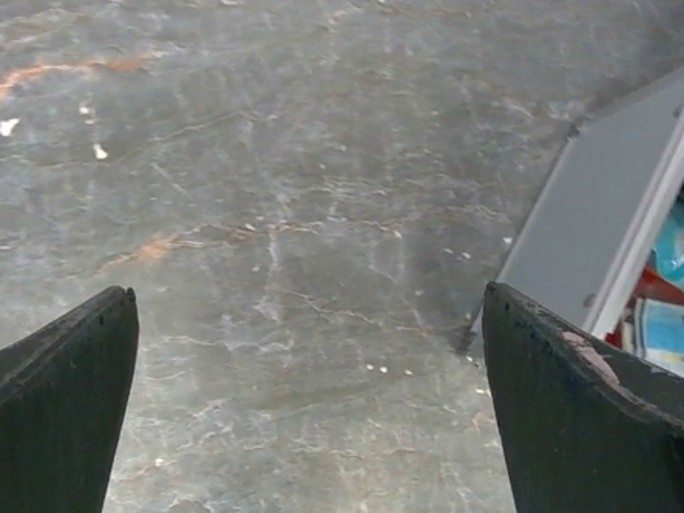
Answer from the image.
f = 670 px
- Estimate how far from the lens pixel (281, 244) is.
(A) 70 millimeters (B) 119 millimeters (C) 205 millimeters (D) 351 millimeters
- (D) 351 millimeters
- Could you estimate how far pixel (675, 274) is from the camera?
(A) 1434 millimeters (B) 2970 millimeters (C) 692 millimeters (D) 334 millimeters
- (D) 334 millimeters
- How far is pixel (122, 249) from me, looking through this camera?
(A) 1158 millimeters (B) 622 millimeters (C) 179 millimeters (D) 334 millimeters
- (D) 334 millimeters
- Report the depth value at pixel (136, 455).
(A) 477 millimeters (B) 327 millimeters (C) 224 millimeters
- (B) 327 millimeters
